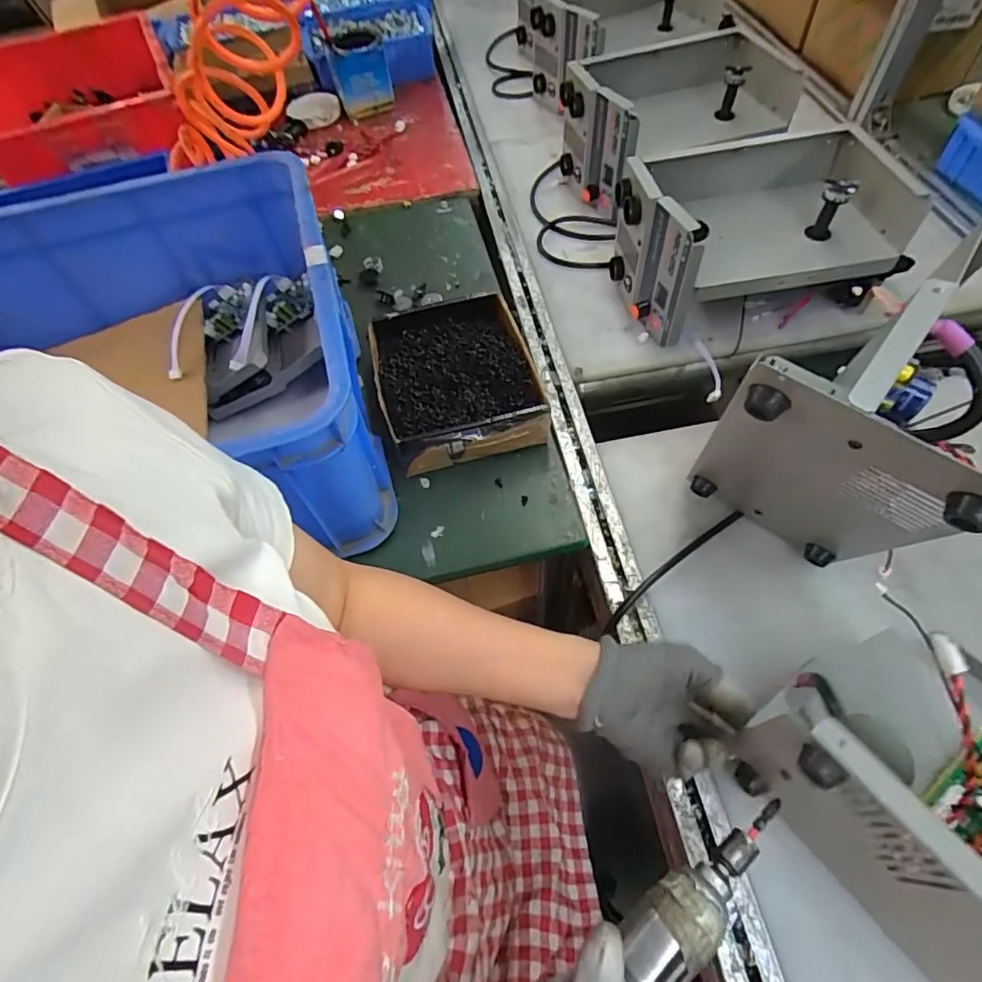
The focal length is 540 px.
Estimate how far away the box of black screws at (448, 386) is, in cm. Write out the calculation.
Opposite edges: (377, 402), (533, 362)
Physical span ~ 18.5 cm
Apparent span = sqrt((533 - 377)**2 + (402 - 362)**2) = 161 px
Depth = focal length * physical span / apparent span = 540 * 18.5 / 161 = 62.0 cm
